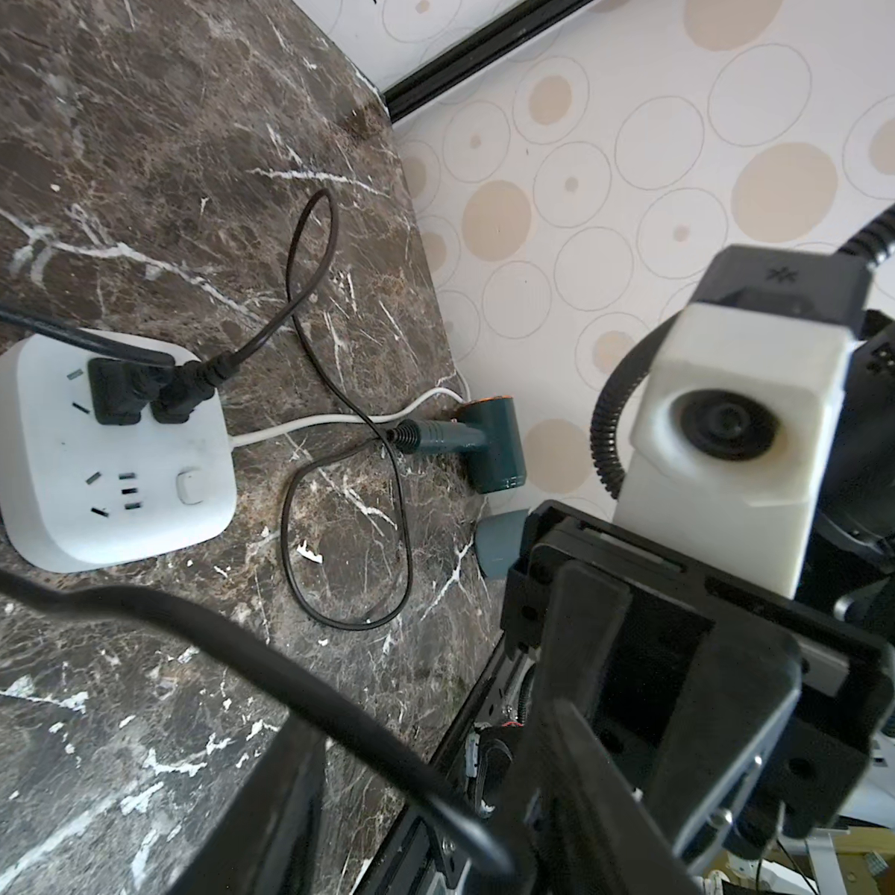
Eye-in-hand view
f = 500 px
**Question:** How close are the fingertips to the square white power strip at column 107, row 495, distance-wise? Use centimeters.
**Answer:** 18.2 cm

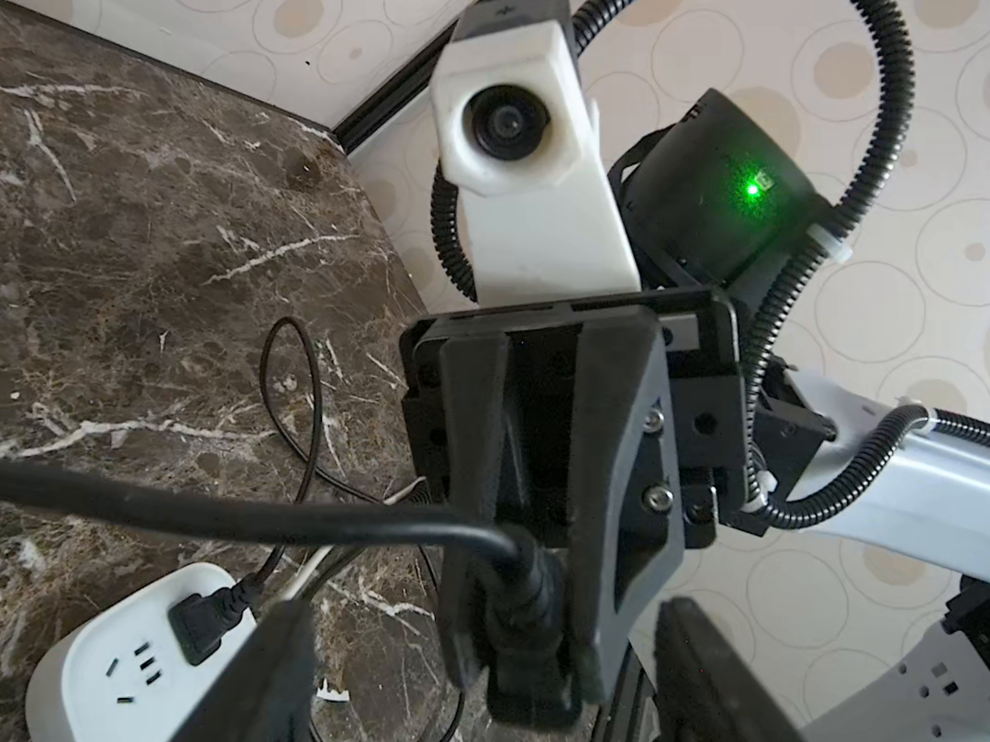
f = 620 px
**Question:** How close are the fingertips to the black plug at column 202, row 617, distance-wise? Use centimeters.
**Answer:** 25.5 cm

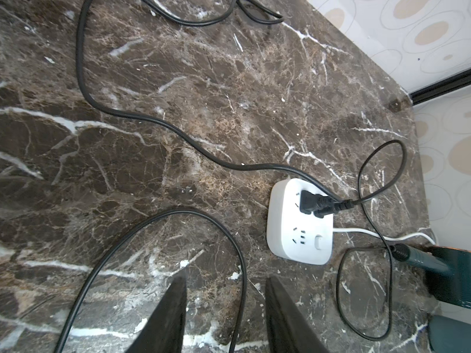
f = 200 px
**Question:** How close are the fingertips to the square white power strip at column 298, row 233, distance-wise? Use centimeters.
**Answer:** 17.7 cm

